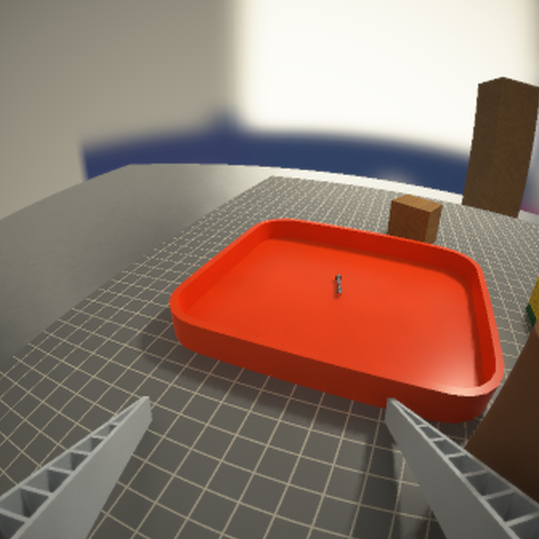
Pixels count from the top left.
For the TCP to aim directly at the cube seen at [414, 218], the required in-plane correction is 5 inches to the right and 4 inches up.
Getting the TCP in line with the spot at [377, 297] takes 3 inches to the right and 2 inches up.
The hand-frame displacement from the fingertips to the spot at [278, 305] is 0 inches to the right, 1 inch up and 3 inches forward.
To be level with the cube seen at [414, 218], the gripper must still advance 6 inches.
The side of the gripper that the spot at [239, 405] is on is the left.
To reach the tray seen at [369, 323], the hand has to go right.
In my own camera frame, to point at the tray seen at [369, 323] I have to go up.
